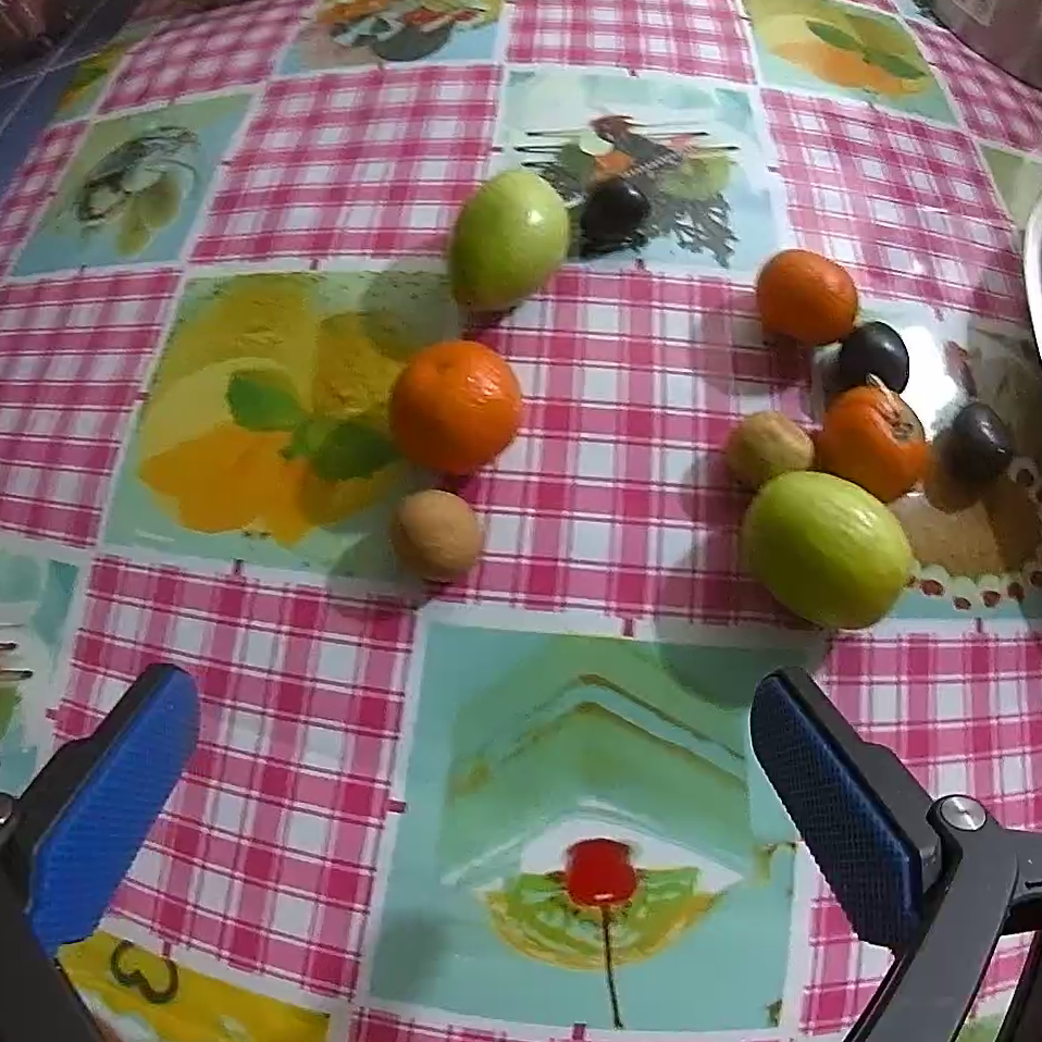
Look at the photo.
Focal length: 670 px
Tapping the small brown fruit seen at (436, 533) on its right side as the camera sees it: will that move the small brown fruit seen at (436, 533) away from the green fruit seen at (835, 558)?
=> yes
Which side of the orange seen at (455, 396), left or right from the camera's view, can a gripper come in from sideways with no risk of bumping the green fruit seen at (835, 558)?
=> left
